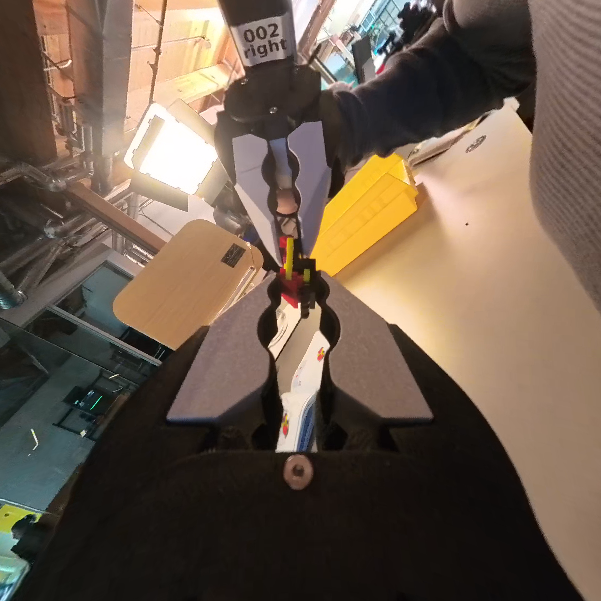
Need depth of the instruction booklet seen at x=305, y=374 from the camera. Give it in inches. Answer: 17.4 inches from the camera.
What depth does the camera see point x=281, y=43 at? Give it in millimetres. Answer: Roughly 177 millimetres.
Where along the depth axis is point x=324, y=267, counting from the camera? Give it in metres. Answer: 0.624 metres.
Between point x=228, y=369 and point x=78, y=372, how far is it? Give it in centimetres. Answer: I get 616.4 centimetres.
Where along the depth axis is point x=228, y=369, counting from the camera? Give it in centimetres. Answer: Point x=228, y=369 sits about 7.7 centimetres away.
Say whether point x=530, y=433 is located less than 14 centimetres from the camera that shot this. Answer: Nope.
